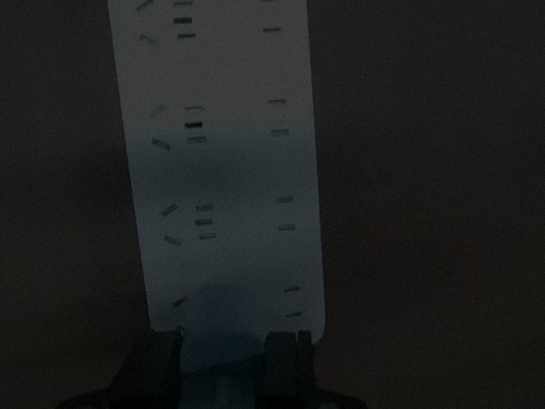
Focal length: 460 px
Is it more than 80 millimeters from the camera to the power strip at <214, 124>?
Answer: yes
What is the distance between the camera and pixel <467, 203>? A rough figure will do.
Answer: 240 millimeters
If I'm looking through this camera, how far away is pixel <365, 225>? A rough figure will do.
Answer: 232 millimeters
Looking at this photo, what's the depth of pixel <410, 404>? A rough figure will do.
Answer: 256 millimeters
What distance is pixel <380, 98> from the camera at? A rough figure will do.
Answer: 222 millimeters
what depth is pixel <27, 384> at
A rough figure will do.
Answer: 217 millimeters
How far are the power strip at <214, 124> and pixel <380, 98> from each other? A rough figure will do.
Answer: 84 millimeters
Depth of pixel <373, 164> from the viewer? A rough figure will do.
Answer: 227 millimeters
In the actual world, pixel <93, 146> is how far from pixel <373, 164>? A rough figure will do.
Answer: 133 millimeters
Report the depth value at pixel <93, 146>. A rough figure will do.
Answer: 203 millimeters
